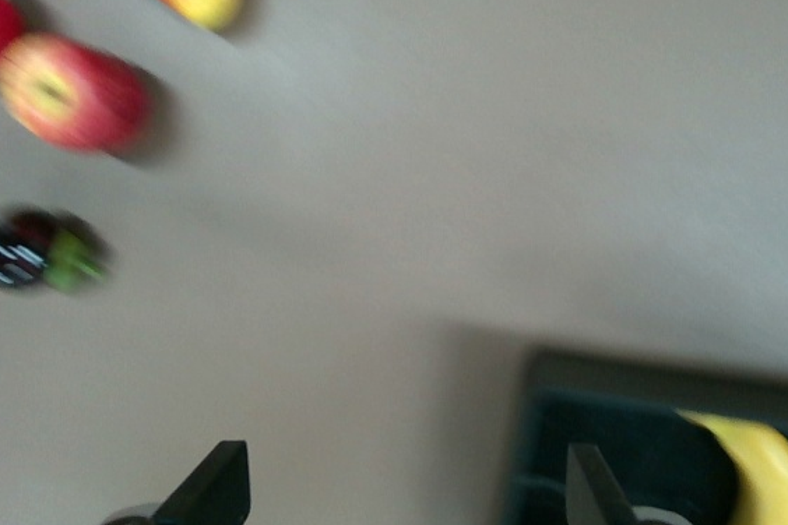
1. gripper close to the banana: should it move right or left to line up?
right
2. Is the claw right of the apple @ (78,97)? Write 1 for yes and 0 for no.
1
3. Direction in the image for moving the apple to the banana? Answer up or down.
down
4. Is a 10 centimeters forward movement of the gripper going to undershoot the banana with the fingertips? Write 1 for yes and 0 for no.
1
